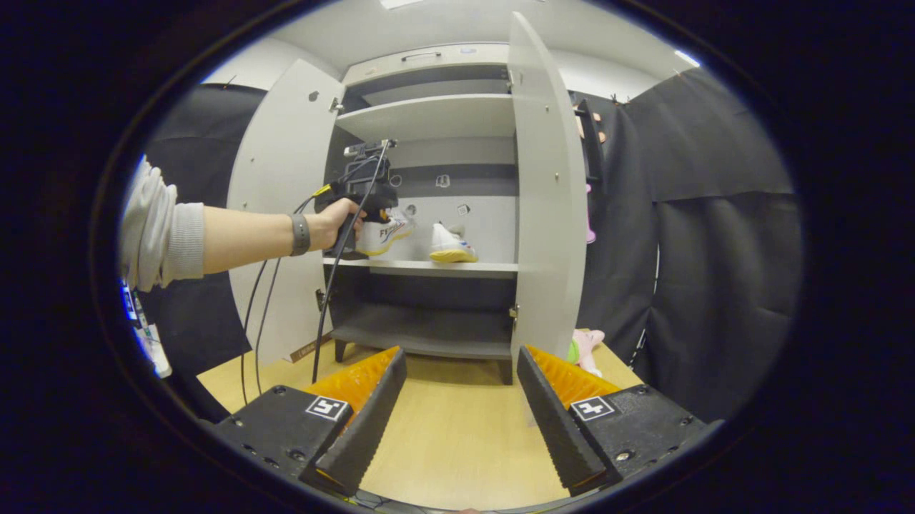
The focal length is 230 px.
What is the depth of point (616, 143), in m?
0.75
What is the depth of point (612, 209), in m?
0.80
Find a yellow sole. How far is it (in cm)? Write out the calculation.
Position in the image: (449, 255)
Edges: (429, 255), (474, 255)
Span in pixels = 474 − 429 = 45 px
True span ≈ 8.5 cm
Distance from the camera = focal length × true span ÷ span in pixels = 230 × 8.5 ÷ 45 = 43.4 cm
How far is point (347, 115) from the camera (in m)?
0.43
